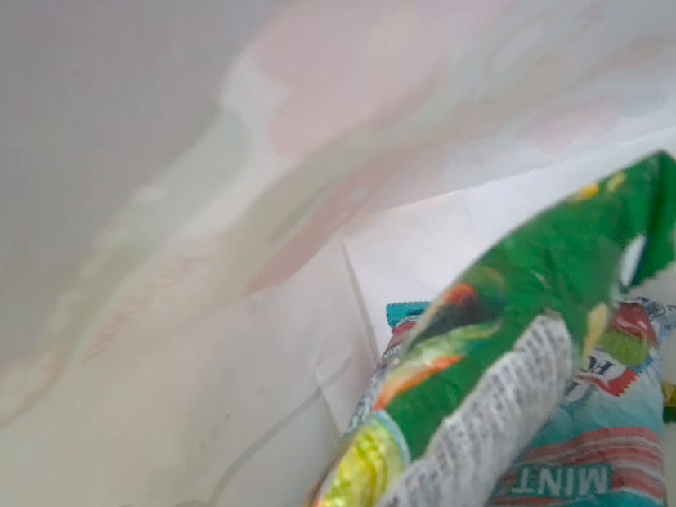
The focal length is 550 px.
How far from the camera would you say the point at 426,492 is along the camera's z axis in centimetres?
9.7

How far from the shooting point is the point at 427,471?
0.10m

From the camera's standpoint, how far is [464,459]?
0.342 feet

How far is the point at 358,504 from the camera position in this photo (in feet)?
0.29

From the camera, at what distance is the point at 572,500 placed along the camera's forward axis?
18.8 centimetres
